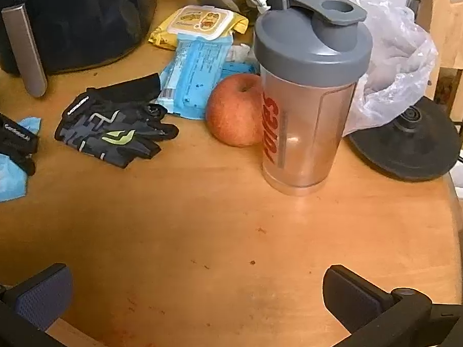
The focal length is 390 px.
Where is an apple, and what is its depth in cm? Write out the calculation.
Position in the image: (234, 104)
Edges: (233, 75), (233, 145)
Size in pixels = 145 − 75 = 70 px
Physical size ≈ 7.3 cm
Distance = focal length × physical size ÷ size in pixels = 390 × 7.3 ÷ 70 = 40.7 cm
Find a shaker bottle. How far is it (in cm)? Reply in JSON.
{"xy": [311, 46], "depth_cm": 23.5}
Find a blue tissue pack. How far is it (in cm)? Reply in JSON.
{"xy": [0, 180], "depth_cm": 40.0}
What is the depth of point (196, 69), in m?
0.443
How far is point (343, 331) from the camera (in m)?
0.282
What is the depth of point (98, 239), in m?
0.356
